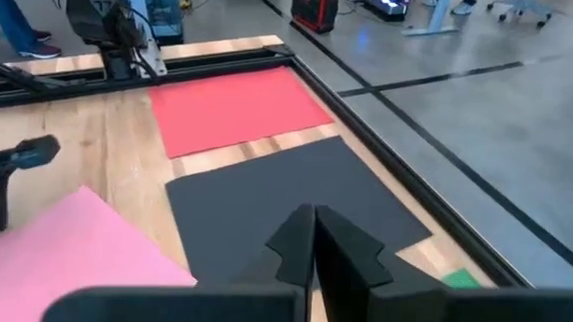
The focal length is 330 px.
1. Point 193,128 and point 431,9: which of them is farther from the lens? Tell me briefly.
Point 431,9 is more distant.
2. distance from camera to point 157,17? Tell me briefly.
Maybe 241 cm.
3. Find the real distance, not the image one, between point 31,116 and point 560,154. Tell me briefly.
roughly 248 cm
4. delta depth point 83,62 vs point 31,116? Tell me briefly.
Roughly 14 cm farther from the camera.
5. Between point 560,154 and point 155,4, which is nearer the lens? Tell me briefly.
That's point 560,154.
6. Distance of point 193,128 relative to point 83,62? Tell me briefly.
I'd say 35 cm.
